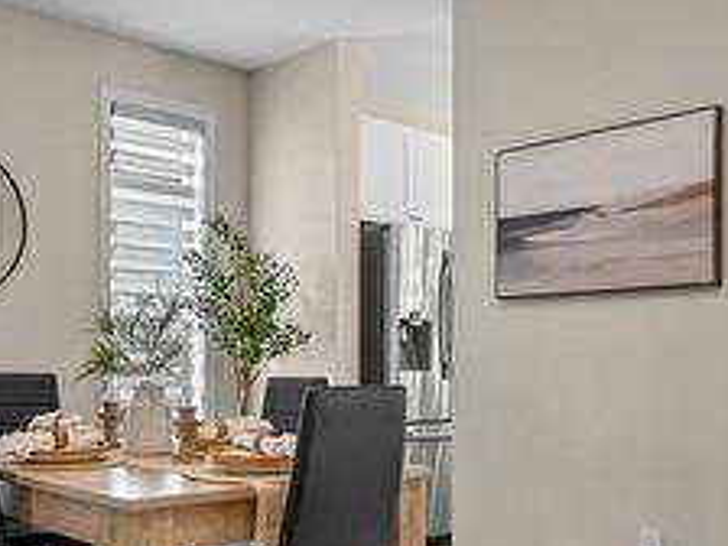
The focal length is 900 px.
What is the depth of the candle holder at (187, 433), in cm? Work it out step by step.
Opposite edges: (187, 404), (187, 462)
Actual size ≈ 17.3 cm
Size in the image = 462 − 404 = 58 px
Depth = focal length × actual size ÷ size in the image = 900 × 17.3 ÷ 58 = 268.4 cm
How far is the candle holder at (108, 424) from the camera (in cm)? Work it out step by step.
Opposite edges: (110, 398), (110, 449)
Actual size ≈ 15.8 cm
Size in the image = 449 − 398 = 51 px
Depth = focal length × actual size ÷ size in the image = 900 × 15.8 ÷ 51 = 278.8 cm
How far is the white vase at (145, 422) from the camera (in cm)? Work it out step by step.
Opposite edges: (148, 379), (148, 456)
Actual size ≈ 22.6 cm
Size in the image = 456 − 379 = 77 px
Depth = focal length × actual size ÷ size in the image = 900 × 22.6 ÷ 77 = 264.2 cm
